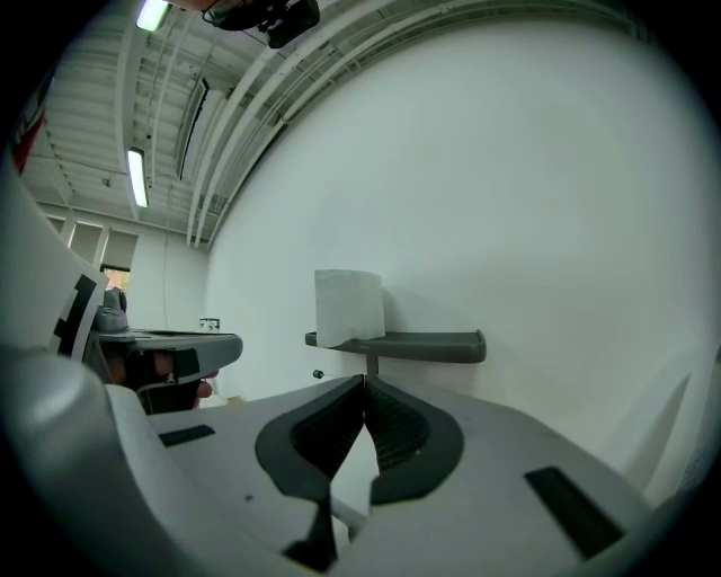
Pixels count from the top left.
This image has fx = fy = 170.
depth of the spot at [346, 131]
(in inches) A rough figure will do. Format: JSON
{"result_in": 20}

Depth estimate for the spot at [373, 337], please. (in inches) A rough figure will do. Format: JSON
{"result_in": 9}

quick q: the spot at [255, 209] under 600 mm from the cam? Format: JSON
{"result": false}

